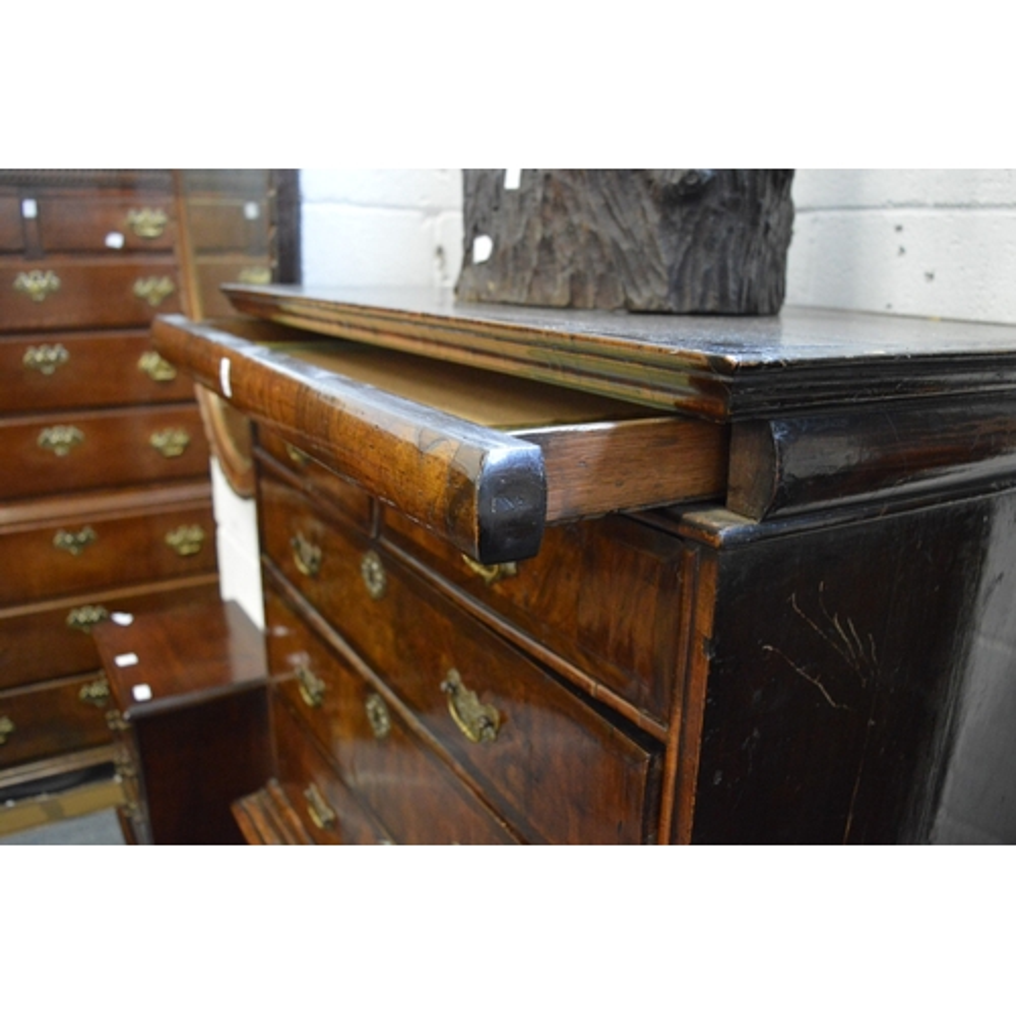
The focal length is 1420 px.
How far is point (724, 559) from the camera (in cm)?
122.6
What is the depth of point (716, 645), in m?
1.24
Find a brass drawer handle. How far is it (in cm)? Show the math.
Position in the image: (470, 710)
Edges: (446, 677), (492, 740)
Apparent span = √((492 - 446)² + (740 - 677)²) = 78 px
Physical span ≈ 8.5 cm
Distance = focal length × physical span / apparent span = 1420 × 8.5 / 78 = 154.7 cm
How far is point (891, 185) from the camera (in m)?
1.79
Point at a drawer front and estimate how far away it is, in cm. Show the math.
Position in the image: (470, 677)
Edges: (263, 506), (645, 836)
Apparent span = √((645 - 263)² + (836 - 506)²) = 505 px
Physical span ≈ 54.4 cm
Distance = focal length × physical span / apparent span = 1420 × 54.4 / 505 = 153.0 cm
